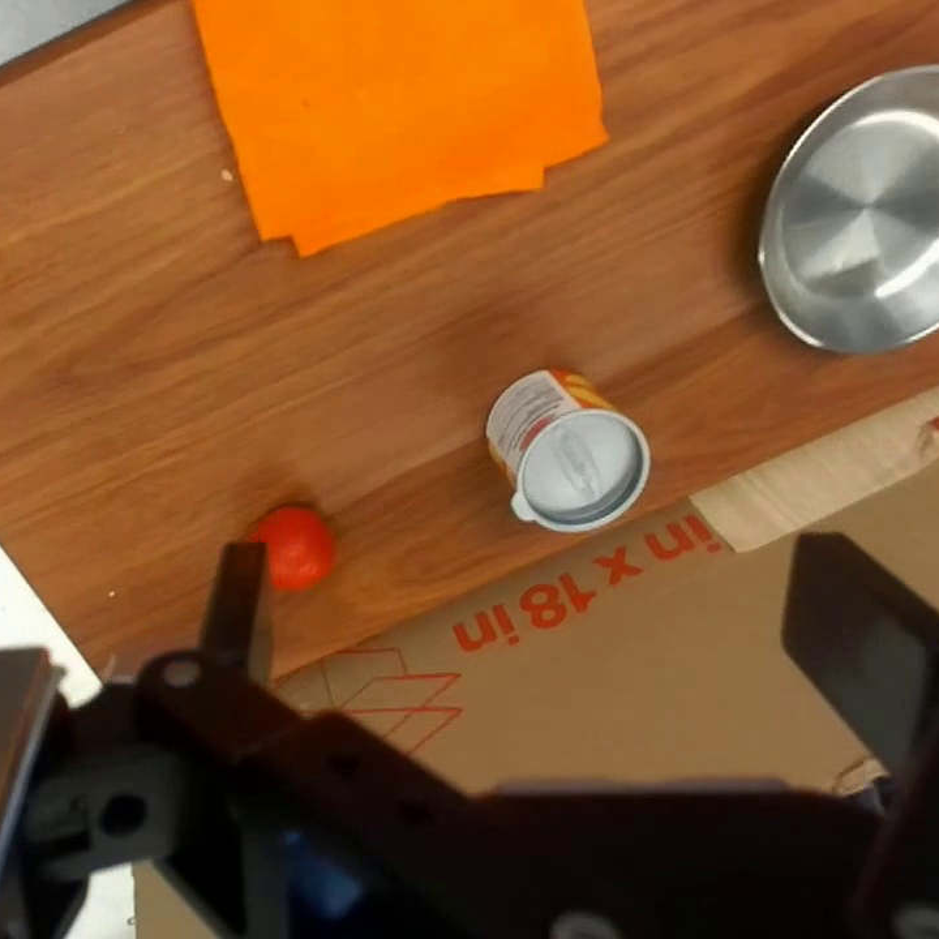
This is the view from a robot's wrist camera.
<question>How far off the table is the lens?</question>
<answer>44.6 cm.</answer>
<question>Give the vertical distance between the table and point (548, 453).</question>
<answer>5.5 cm.</answer>
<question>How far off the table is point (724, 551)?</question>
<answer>2.2 cm.</answer>
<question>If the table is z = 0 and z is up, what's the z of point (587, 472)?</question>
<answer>5.6 cm.</answer>
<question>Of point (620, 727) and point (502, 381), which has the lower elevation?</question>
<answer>Point (502, 381).</answer>
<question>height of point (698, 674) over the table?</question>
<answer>8.8 cm.</answer>
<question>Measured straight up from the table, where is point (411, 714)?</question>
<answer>4.5 cm.</answer>
